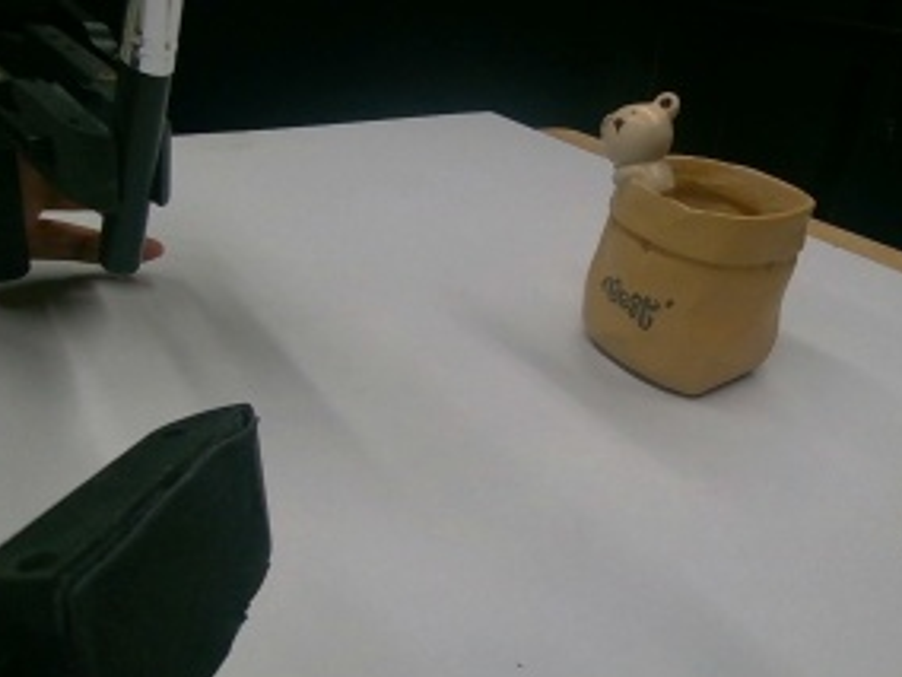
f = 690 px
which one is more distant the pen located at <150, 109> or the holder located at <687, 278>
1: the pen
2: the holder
2
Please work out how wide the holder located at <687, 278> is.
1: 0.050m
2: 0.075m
2
